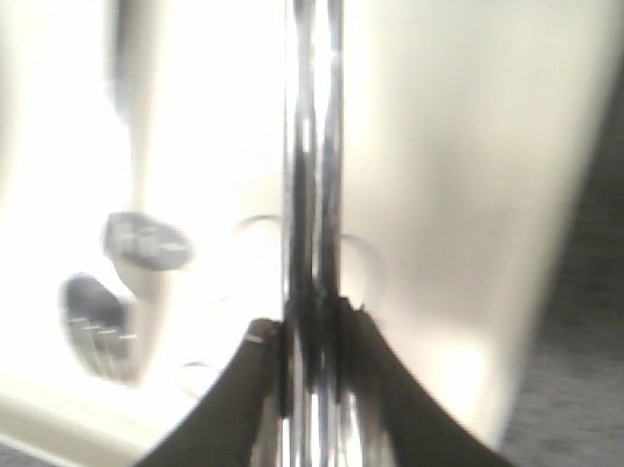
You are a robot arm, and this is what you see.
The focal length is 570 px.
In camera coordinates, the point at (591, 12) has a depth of 139mm.
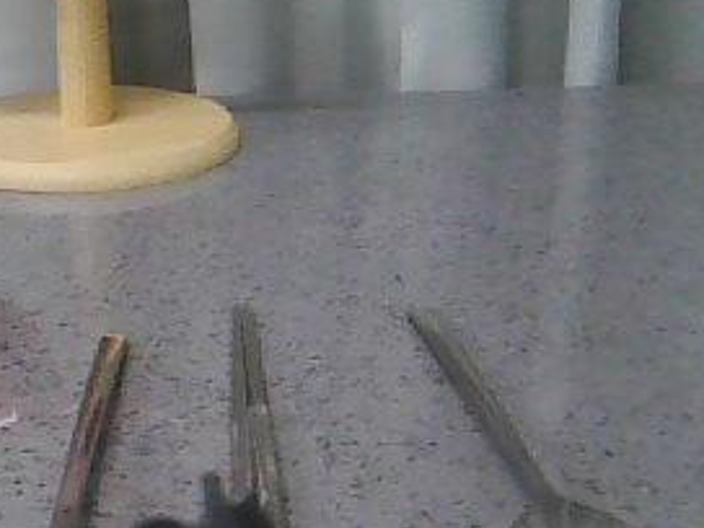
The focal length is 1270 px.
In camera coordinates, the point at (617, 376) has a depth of 390mm.
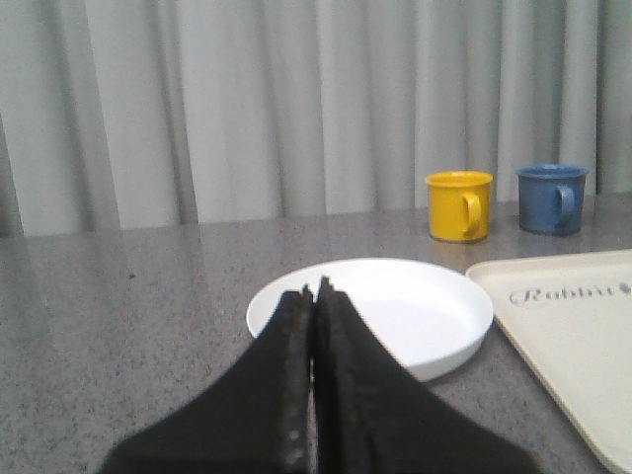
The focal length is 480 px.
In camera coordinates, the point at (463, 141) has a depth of 713mm.
